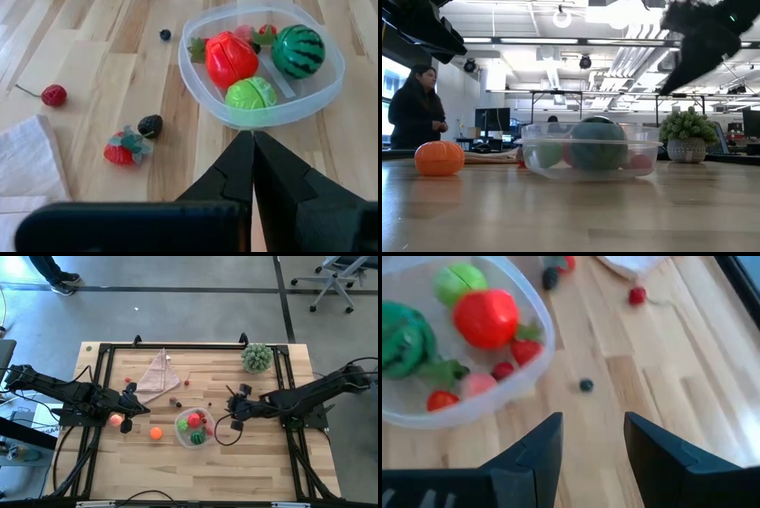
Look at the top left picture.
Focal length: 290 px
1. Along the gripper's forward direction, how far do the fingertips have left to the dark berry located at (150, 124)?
Approximately 17.0 cm.
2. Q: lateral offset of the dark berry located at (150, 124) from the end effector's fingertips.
Maybe 9.5 cm to the left.
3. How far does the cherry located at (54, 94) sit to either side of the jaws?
Close to 20.7 cm to the left.
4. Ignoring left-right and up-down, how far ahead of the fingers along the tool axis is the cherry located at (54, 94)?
Approx. 19.8 cm.
